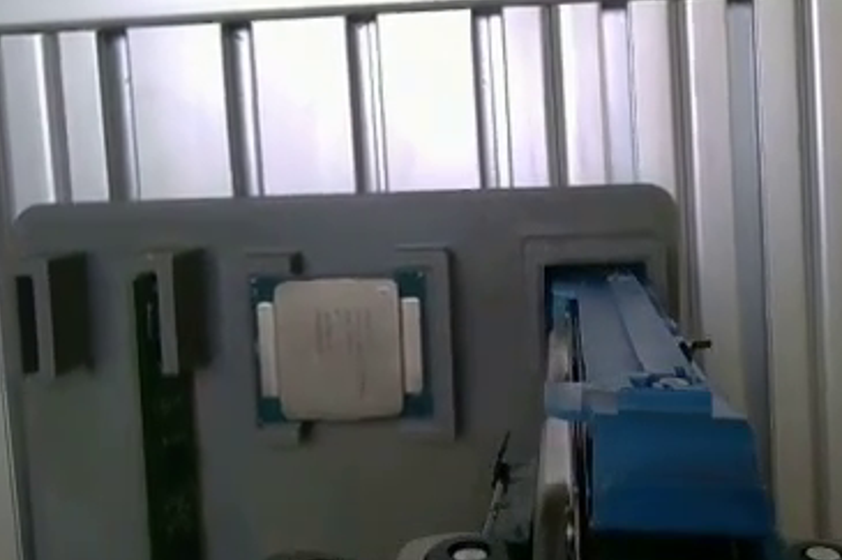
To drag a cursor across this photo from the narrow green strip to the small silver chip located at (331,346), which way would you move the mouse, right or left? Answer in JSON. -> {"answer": "right"}
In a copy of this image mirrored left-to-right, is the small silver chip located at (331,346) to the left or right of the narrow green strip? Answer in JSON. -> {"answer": "left"}
